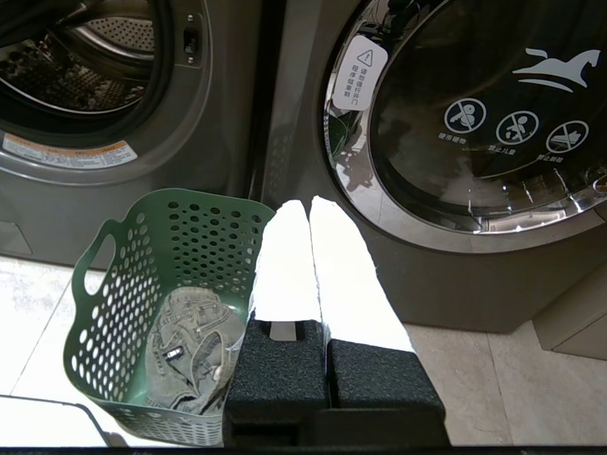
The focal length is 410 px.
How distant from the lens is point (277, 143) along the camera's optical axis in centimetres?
67.1

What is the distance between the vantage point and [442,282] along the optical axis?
34.70 inches

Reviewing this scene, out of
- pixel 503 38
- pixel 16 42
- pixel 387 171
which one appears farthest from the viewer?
pixel 16 42

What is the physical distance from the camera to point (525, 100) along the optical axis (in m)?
0.56

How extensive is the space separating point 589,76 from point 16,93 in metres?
0.93

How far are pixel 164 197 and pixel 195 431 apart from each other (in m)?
0.41

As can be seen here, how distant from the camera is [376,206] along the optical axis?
71.2 cm

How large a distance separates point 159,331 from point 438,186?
0.59m

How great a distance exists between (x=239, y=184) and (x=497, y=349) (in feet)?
2.46

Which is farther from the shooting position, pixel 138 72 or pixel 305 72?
pixel 138 72

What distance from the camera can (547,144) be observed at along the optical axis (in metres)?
0.61

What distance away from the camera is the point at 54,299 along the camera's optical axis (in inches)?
35.23

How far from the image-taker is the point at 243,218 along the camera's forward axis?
791 mm

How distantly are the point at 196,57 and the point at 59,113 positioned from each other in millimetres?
339

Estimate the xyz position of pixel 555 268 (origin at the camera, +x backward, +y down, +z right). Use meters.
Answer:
(-0.836, 0.081, 0.494)

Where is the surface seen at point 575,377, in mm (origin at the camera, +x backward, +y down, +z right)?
(-1017, 359, 647)

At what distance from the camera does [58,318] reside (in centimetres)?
86.8

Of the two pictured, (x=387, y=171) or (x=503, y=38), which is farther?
(x=387, y=171)

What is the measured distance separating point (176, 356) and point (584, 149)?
0.78 metres

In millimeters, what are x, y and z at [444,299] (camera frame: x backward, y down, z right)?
(-931, 160, 312)

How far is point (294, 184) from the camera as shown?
2.341 feet

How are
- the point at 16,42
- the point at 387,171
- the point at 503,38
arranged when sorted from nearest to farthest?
the point at 503,38 < the point at 387,171 < the point at 16,42
